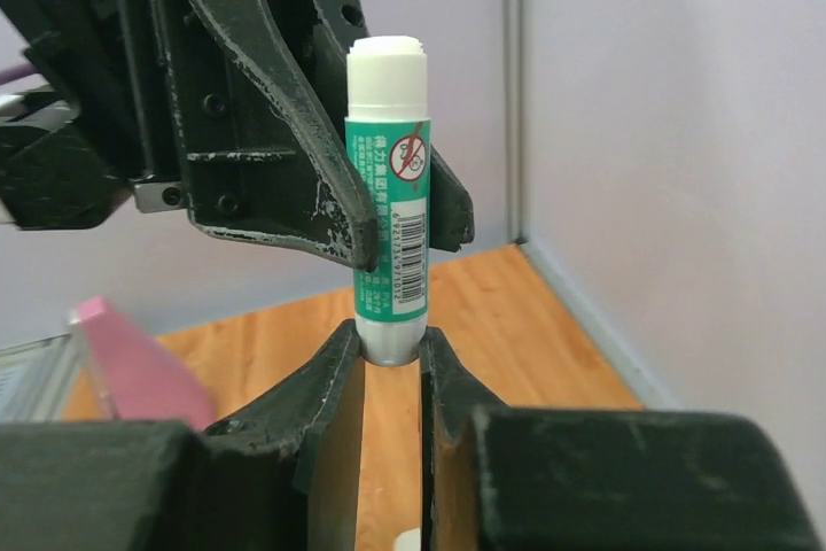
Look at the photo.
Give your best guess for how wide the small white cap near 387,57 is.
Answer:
About 1.7 centimeters
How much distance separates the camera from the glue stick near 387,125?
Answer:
About 10.4 centimeters
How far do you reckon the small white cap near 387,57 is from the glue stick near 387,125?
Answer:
About 1.3 centimeters
